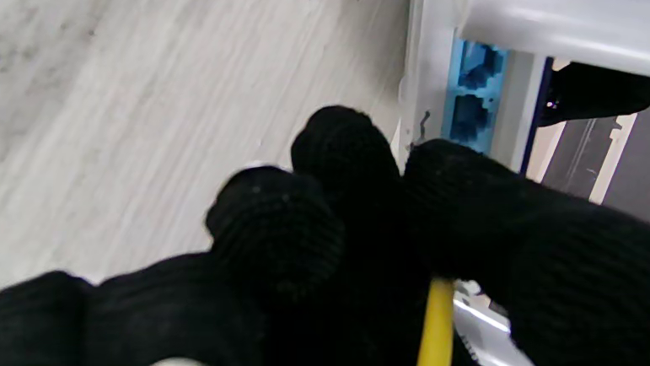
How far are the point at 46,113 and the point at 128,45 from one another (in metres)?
0.025

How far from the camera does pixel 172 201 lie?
13.7cm

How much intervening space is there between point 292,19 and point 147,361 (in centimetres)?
12.4

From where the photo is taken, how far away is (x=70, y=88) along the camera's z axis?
0.347 ft

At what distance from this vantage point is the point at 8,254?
106 millimetres

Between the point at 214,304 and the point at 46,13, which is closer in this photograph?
the point at 214,304

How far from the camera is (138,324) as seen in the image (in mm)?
63

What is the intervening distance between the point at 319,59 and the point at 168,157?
7.1 cm

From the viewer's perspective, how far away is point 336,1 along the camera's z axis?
0.171 meters

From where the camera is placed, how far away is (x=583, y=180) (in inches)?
18.23

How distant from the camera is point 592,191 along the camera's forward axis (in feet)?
1.501

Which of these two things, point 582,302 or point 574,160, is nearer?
point 582,302

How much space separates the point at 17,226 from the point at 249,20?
0.272ft

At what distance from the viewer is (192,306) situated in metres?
0.065

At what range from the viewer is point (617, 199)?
444mm

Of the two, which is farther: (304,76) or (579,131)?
(579,131)

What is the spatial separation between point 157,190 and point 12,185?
0.036 m

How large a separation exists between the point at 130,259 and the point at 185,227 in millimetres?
18

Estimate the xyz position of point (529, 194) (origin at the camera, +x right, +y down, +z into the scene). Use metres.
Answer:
(0.034, 0.002, 0.076)

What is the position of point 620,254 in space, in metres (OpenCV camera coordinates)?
(0.040, 0.010, 0.061)

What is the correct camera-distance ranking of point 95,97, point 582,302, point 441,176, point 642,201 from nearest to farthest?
point 582,302 → point 441,176 → point 95,97 → point 642,201

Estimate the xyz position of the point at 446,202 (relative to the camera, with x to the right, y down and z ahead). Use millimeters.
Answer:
(22, 4, 84)

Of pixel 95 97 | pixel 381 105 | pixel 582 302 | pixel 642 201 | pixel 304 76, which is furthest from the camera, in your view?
pixel 642 201
